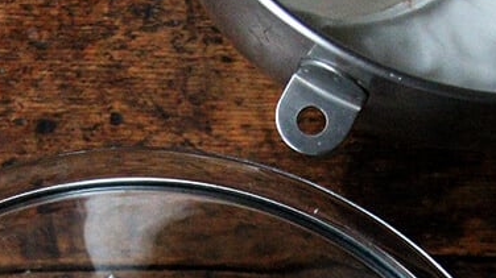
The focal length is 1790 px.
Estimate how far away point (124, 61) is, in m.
0.654
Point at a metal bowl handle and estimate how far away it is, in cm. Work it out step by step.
Pixel: (318, 107)
Endpoints: (301, 153), (333, 66)
Size in pixels = √((333 − 301)² + (153 − 66)²) = 93 px
True size ≈ 2.9 cm
Distance from the camera = focal length × true size / size in pixels = 1790 × 2.9 / 93 = 55.8 cm
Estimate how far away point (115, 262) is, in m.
0.636
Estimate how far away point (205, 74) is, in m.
0.657
